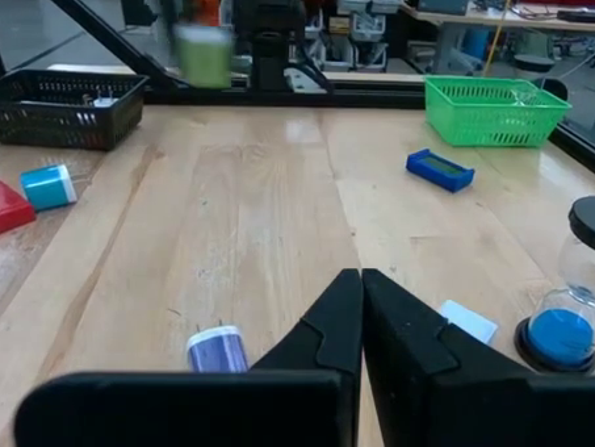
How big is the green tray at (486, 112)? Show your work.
Real span: about 16.1 cm
Opposite edges: (426, 110), (564, 113)
Apparent span = sqrt((564 - 426)^2 + (113 - 110)^2) = 138 px
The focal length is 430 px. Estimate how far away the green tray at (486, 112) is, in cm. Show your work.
Depth = focal length * real span / apparent span = 430 * 16.1 / 138 = 50.2 cm
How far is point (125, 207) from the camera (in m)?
0.37
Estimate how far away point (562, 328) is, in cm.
24.5
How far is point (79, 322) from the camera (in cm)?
26.2
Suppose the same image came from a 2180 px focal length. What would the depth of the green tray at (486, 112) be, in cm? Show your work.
Depth = focal length * real span / apparent span = 2180 * 16.1 / 138 = 254.3 cm
